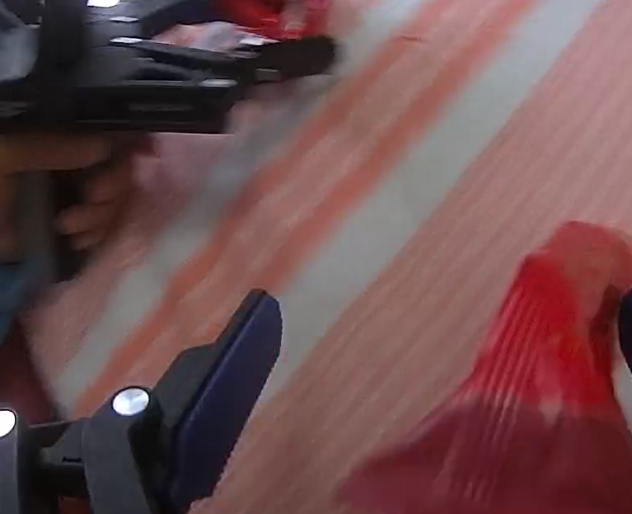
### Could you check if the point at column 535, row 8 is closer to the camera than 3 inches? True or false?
false

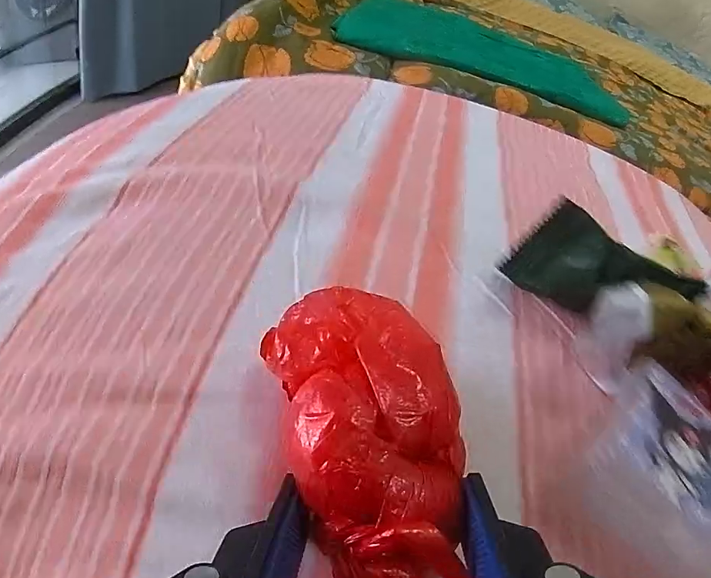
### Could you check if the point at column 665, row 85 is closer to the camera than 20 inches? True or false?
false

